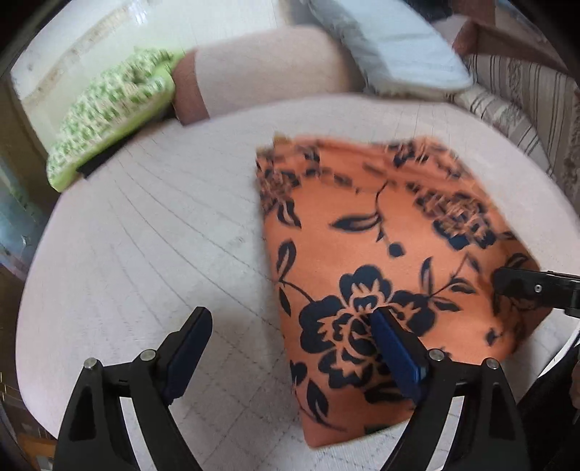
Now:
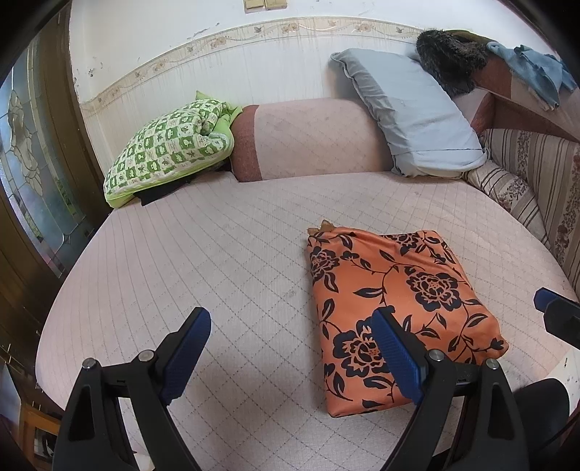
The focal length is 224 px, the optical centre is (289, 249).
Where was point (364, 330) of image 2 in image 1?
[356, 293]
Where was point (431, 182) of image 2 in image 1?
[412, 102]
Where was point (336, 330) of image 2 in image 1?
[303, 297]
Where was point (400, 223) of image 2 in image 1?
[383, 138]
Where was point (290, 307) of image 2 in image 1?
[238, 261]
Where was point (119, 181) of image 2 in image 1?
[58, 161]
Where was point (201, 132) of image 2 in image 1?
[135, 82]
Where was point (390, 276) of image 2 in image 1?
[386, 197]
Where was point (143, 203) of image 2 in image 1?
[86, 177]
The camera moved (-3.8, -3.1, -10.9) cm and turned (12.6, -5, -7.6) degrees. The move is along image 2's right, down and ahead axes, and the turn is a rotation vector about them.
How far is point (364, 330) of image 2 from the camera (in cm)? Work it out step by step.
In image 1: (356, 293)
Lens distortion: too large to triangulate
Estimated depth ≈ 22.5 cm
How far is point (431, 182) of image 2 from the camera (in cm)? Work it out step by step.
In image 1: (412, 102)
Lens distortion: too large to triangulate
Estimated depth ≈ 55.1 cm
